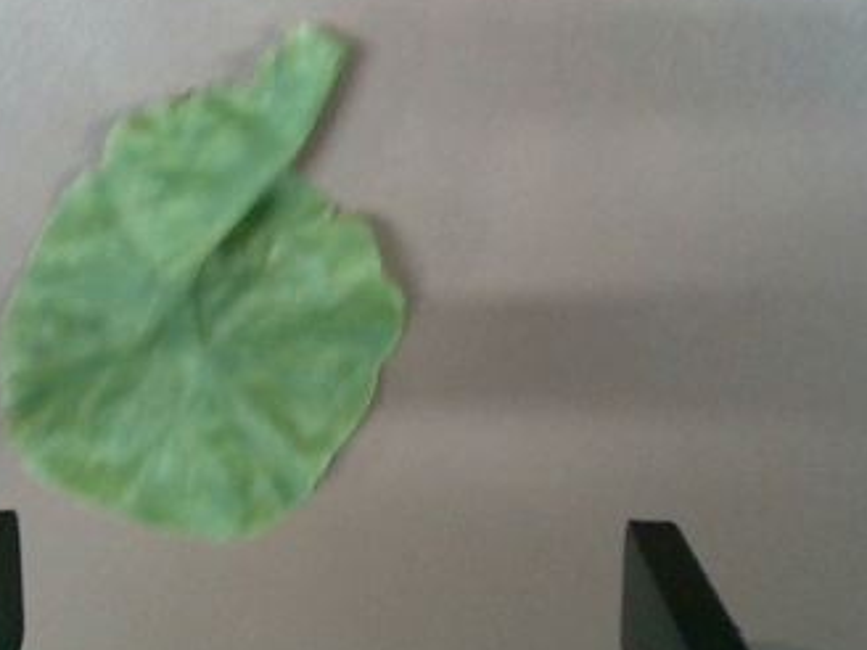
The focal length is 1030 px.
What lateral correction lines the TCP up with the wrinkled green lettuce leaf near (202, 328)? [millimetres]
42 millimetres to the left
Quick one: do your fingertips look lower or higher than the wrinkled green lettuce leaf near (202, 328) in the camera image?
lower
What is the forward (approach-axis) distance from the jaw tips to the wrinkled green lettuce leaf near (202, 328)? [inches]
4.9 inches
